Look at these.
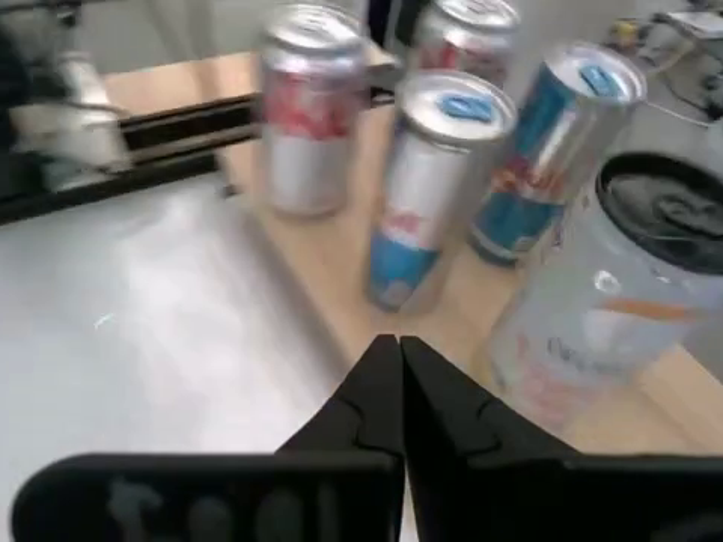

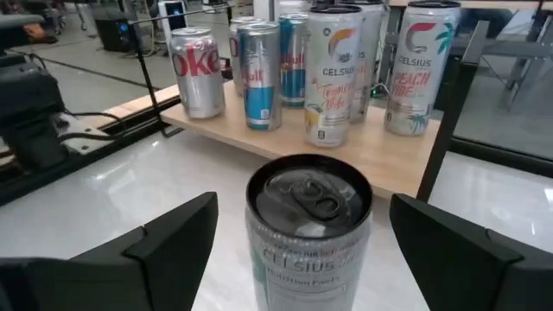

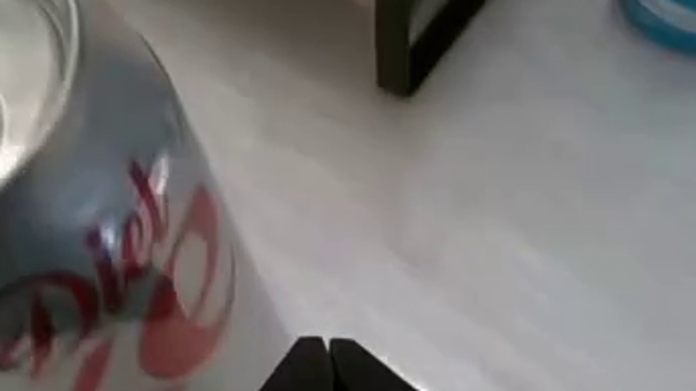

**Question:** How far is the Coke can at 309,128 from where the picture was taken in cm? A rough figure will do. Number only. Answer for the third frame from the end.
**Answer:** 28

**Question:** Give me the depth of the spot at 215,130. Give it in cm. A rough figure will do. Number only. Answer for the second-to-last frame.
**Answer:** 41

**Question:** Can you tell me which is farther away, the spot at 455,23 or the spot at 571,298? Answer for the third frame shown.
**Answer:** spot at 455,23

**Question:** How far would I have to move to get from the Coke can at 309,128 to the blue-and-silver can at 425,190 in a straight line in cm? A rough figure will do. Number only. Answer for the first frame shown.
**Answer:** 9

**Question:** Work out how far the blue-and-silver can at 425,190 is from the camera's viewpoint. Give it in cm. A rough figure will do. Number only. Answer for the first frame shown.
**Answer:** 22

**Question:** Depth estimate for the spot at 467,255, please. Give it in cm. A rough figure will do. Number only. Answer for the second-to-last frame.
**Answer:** 7

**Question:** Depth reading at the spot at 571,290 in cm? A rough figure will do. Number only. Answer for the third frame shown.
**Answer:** 19

